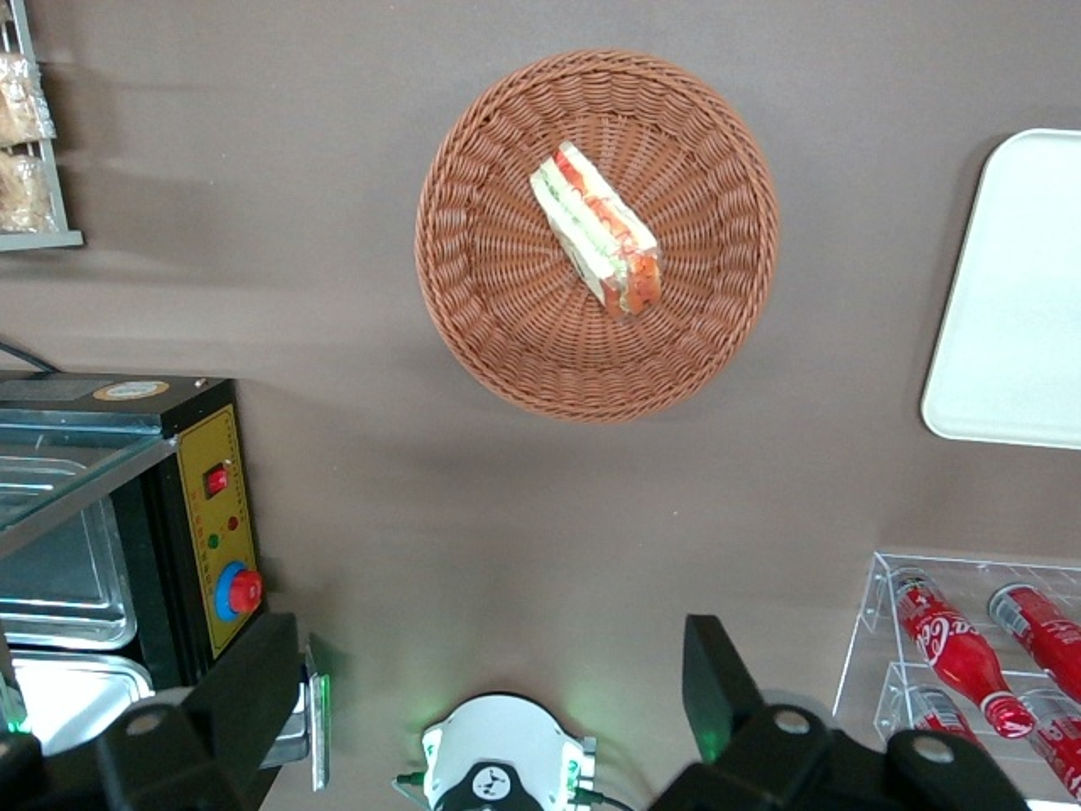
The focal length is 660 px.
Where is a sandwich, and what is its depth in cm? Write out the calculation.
Pixel: (595, 230)
Edges: (567, 250), (630, 208)
Size in pixels = sqrt((630 - 567)^2 + (250 - 208)^2) = 76 px
True size ≈ 5.5 cm
Depth = focal length * true size / size in pixels = 660 * 5.5 / 76 = 47.8 cm
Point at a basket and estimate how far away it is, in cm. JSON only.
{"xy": [492, 288], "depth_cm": 58.8}
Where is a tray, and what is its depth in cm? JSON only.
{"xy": [1014, 304], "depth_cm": 56.8}
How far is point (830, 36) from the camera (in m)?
0.518
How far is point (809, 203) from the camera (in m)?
0.558
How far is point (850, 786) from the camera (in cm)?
9.7
